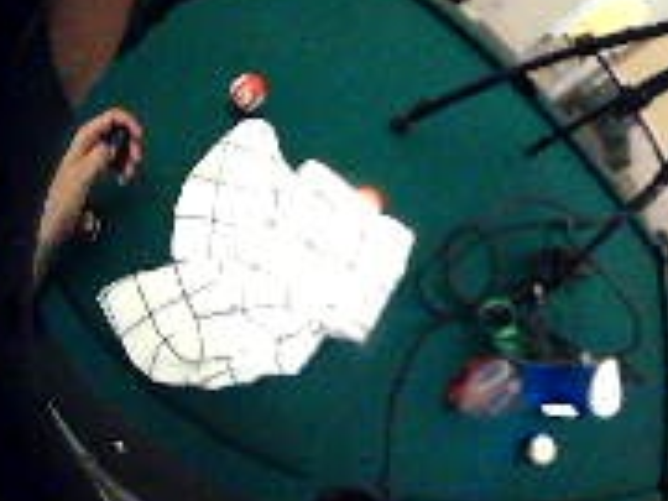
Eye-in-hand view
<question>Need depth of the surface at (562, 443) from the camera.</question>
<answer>About 16.2 inches.</answer>
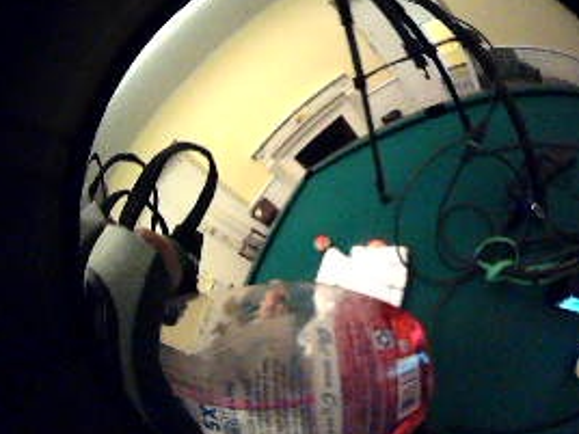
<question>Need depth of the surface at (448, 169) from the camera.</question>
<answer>About 14.0 inches.</answer>
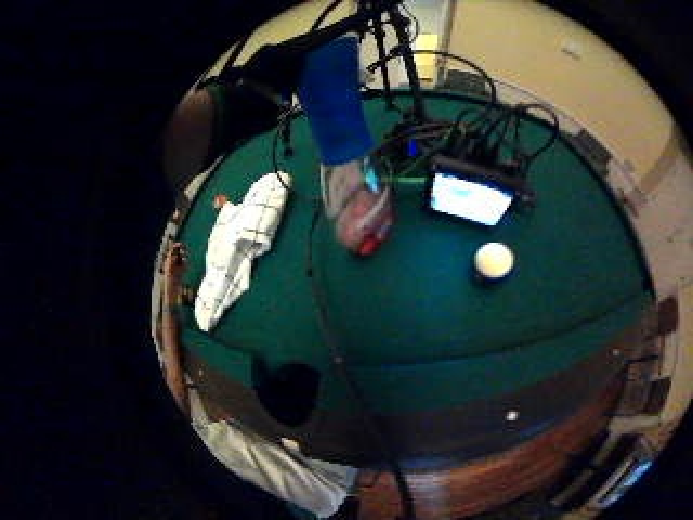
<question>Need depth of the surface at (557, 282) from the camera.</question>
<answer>About 10.0 inches.</answer>
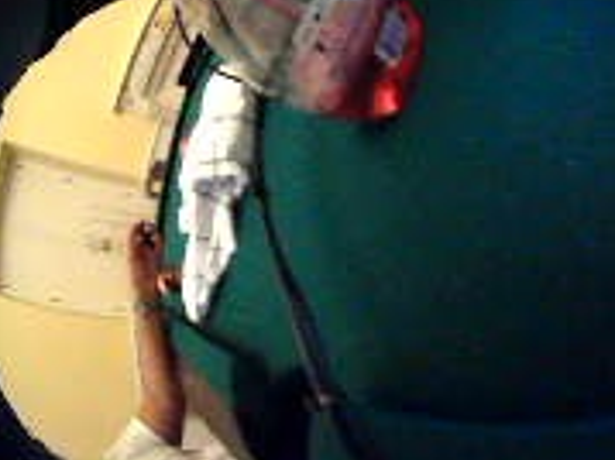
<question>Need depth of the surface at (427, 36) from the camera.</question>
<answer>About 5.6 inches.</answer>
